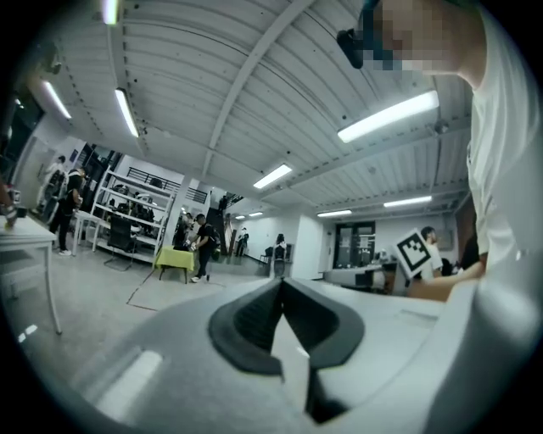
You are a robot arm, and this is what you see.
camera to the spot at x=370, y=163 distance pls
2.81 meters.
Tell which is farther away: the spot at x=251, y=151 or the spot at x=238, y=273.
The spot at x=238, y=273.
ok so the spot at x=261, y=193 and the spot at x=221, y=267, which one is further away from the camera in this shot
The spot at x=261, y=193.
